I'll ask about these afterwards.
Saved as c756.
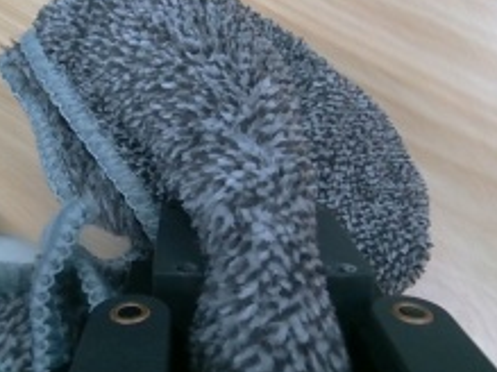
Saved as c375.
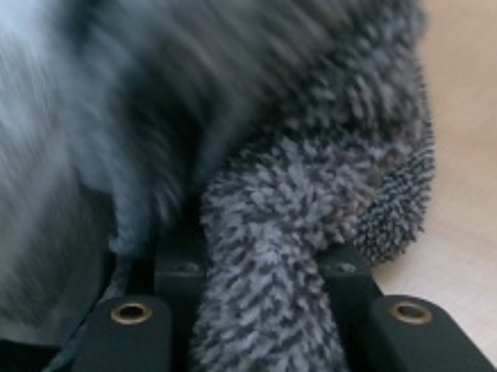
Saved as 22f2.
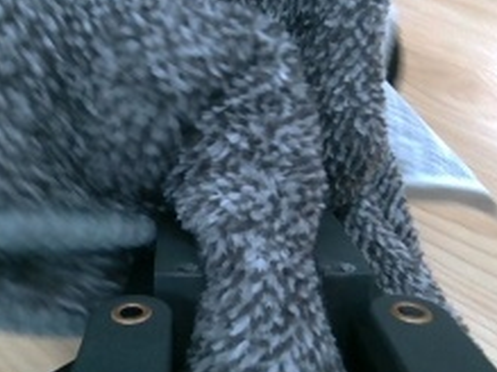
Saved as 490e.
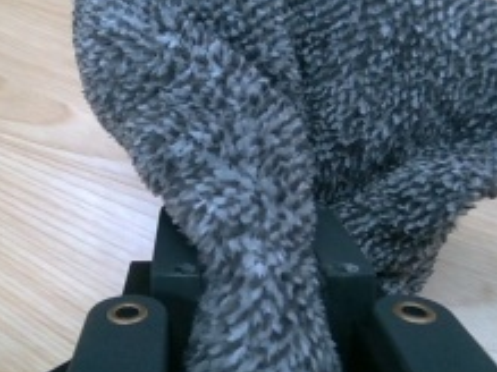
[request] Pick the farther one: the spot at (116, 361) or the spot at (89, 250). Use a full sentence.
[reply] Checking the spot at (116, 361) against the spot at (89, 250), the farther from the camera turns out to be the spot at (89, 250).
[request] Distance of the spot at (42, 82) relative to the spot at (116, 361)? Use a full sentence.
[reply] Measured in 3D, the distance from the spot at (116, 361) to the spot at (42, 82) is 183mm.
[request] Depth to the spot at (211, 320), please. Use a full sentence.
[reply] The distance between the camera and the spot at (211, 320) comes out to 72mm.
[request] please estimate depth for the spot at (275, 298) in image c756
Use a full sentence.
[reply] Measured from the camera, the spot at (275, 298) in image c756 is 71mm away.
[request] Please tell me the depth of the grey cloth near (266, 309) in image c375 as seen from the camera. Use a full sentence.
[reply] Along the camera's viewing axis, the grey cloth near (266, 309) in image c375 is 69mm out.
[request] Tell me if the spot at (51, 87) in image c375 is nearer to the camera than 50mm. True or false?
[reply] false
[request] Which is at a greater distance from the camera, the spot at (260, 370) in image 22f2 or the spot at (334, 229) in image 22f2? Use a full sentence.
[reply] Between the spot at (334, 229) in image 22f2 and the spot at (260, 370) in image 22f2, the one that lies farther from the camera is the spot at (334, 229) in image 22f2.
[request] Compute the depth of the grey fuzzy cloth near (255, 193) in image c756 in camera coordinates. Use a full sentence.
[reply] The grey fuzzy cloth near (255, 193) in image c756 appears at a camera distance of 82mm.
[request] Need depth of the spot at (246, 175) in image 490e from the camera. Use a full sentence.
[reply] Seen from the camera, the spot at (246, 175) in image 490e lies at a depth of 83mm.
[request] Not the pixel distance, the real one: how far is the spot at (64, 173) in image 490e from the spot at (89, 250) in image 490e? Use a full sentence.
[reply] A string stretched from the spot at (64, 173) in image 490e to the spot at (89, 250) in image 490e would measure 36mm.
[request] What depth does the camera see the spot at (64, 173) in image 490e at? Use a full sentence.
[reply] The spot at (64, 173) in image 490e appears at a camera distance of 187mm.
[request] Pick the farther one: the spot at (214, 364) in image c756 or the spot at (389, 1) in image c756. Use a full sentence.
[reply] Of the spot at (214, 364) in image c756 and the spot at (389, 1) in image c756, the more remote from the camera is the spot at (389, 1) in image c756.
